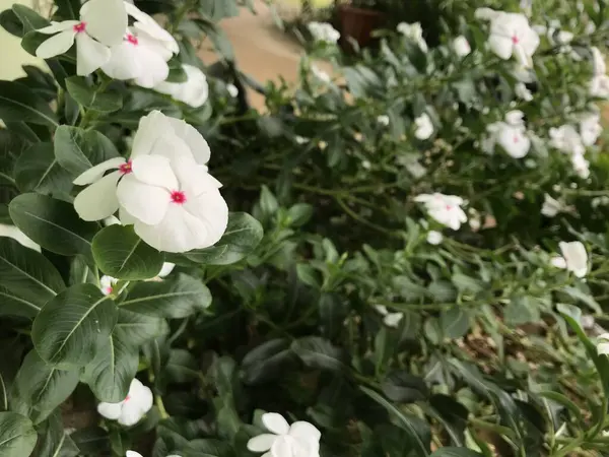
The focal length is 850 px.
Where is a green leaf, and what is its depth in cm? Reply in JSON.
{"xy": [168, 298], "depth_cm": 42.0}
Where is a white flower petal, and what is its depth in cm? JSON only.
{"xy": [143, 199], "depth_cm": 32.8}
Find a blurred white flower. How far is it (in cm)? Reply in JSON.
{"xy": [444, 208], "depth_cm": 62.5}
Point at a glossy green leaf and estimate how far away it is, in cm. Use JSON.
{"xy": [74, 326], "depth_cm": 36.2}
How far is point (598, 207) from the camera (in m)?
0.79
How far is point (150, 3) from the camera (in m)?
0.57
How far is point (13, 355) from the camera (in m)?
0.45
